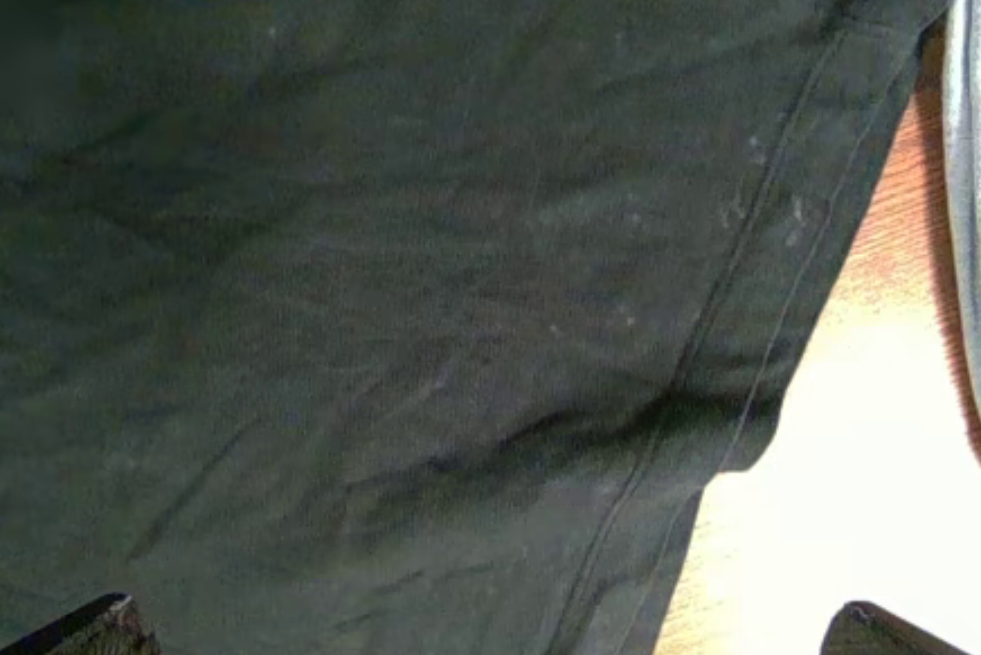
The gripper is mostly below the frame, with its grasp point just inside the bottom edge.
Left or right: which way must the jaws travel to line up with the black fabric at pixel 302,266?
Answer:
Left.
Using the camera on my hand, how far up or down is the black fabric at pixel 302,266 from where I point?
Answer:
Up: 5 millimeters.
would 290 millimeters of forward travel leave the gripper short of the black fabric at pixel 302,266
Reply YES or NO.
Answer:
NO.
